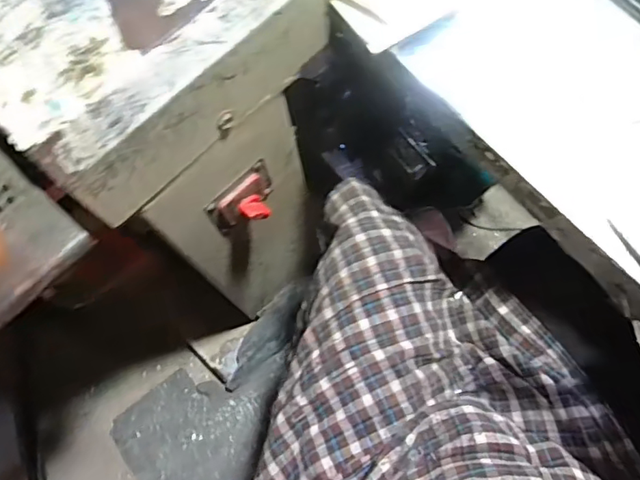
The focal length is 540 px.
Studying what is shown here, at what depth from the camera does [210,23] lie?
1.550ft

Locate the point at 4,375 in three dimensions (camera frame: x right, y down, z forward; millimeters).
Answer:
(-599, 261, 1091)

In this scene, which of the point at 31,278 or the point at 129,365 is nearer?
the point at 31,278

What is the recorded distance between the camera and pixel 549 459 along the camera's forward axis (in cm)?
46.3

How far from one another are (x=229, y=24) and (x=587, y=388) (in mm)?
476

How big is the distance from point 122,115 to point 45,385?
866 millimetres

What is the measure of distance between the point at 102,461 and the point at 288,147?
0.775 m

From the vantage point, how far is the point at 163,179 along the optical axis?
0.545 meters

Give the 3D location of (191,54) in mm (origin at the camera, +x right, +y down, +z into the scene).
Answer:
(-106, -155, 468)

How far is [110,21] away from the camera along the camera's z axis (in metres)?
0.469

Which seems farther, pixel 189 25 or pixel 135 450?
pixel 135 450

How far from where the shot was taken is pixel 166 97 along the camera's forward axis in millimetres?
471

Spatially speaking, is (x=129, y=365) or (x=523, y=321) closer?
(x=523, y=321)

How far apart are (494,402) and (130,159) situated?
16.69 inches

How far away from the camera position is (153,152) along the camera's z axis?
0.505 meters

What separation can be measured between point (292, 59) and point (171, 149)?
15.4 centimetres

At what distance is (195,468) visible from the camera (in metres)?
1.072

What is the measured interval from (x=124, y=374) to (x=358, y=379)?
0.790 meters

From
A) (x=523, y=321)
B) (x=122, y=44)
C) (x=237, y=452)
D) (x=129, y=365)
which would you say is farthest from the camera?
(x=129, y=365)

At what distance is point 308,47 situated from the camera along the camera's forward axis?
563 millimetres

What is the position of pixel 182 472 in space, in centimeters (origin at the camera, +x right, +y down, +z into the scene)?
(-26.3, 45.4, 107.3)

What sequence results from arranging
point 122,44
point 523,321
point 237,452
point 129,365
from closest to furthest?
point 122,44
point 523,321
point 237,452
point 129,365

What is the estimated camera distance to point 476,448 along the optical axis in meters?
0.477
